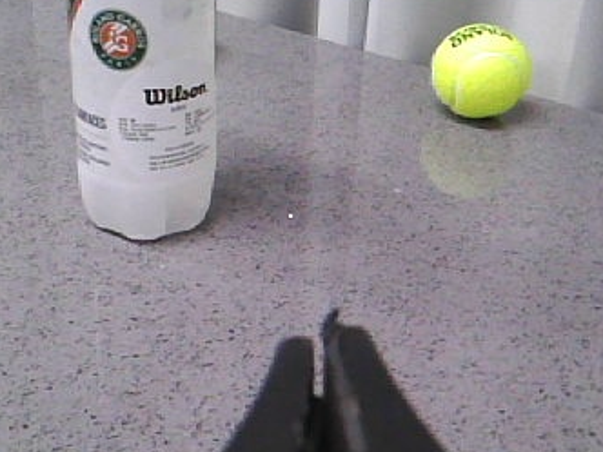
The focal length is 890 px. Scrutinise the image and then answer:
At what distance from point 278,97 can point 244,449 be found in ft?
1.860

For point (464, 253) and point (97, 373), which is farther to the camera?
point (464, 253)

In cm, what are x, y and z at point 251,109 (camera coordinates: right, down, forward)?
(-3.5, -8.1, 61.8)

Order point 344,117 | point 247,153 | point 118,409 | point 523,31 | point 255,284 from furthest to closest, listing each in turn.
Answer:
1. point 523,31
2. point 344,117
3. point 247,153
4. point 255,284
5. point 118,409

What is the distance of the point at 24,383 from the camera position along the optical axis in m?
0.382

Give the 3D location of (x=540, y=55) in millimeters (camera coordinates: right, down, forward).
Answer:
(183, -131, 678)

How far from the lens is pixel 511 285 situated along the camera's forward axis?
465 millimetres

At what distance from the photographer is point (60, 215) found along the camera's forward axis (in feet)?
1.609

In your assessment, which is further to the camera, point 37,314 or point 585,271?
point 585,271

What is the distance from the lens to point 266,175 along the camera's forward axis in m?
0.544

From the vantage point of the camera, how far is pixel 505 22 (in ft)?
2.256

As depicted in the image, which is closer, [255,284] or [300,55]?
[255,284]

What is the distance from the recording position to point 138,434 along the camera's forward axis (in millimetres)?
362

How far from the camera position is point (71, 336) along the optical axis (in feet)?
1.338

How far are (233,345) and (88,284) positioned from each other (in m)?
0.083

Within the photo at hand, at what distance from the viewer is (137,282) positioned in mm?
444

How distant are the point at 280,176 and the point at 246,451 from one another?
45.9 cm

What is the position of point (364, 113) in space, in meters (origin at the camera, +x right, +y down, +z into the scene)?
(0.045, -0.080, 0.629)

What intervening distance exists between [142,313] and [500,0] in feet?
1.342

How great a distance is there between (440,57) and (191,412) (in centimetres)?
34.7

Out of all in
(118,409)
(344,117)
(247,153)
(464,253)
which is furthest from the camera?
(344,117)

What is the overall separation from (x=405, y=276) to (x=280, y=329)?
80mm

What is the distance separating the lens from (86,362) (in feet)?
1.296
